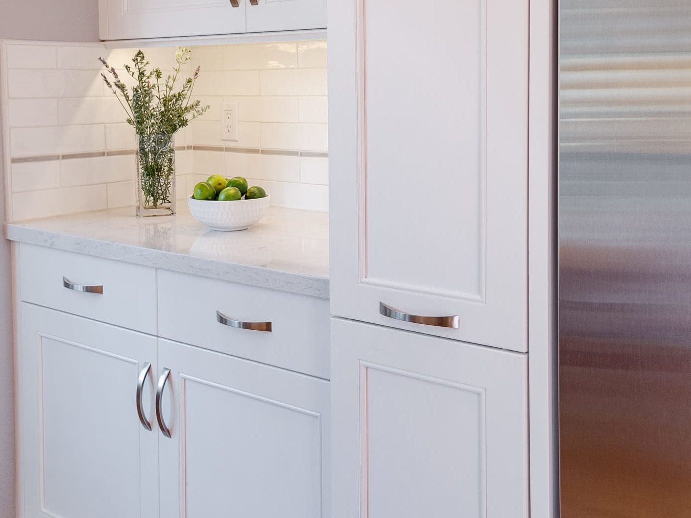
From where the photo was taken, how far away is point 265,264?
5.92 ft

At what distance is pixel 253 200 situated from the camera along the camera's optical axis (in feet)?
7.29

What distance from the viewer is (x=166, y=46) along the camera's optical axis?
2364 millimetres

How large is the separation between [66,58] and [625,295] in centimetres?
184

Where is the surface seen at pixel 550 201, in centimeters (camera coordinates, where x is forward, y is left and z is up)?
(128, -31, 9)

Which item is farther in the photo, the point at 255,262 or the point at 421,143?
the point at 255,262

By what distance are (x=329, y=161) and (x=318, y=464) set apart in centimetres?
66

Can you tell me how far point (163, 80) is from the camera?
8.78 feet

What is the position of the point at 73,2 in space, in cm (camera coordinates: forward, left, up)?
(243, 79, 75)

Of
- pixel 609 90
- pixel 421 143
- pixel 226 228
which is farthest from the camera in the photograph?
pixel 226 228

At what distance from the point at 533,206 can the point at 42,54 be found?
65.8 inches

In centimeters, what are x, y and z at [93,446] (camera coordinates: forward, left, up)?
(224, 68, -50)

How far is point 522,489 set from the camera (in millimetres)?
1361

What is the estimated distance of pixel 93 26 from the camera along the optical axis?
249 centimetres

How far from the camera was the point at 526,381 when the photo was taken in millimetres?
1337

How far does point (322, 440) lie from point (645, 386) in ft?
2.42

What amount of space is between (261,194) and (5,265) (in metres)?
0.77

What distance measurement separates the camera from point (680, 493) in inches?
47.0

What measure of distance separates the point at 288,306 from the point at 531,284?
24.1 inches

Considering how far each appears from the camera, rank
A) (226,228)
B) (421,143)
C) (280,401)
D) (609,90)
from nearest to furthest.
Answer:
(609,90), (421,143), (280,401), (226,228)

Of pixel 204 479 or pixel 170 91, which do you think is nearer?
pixel 204 479

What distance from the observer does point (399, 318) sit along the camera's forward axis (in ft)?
4.78

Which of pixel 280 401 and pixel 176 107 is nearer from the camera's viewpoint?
pixel 280 401
